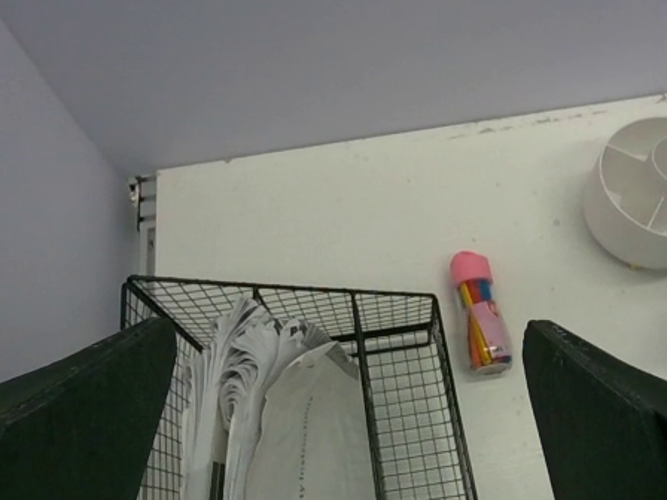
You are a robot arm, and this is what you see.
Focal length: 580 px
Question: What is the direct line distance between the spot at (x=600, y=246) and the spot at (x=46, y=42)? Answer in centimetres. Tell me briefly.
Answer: 60.3 centimeters or so.

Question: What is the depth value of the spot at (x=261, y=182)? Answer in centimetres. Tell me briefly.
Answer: Depth: 72.3 centimeters.

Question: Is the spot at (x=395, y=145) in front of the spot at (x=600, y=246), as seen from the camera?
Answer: no

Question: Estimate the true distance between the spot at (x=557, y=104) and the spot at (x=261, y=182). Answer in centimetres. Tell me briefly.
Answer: They're about 38.2 centimeters apart.

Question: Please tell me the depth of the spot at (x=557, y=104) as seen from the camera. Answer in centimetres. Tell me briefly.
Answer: Somewhere near 71.7 centimeters.

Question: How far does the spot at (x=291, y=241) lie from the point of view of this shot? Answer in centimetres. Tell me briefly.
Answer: It's about 68.1 centimeters away.

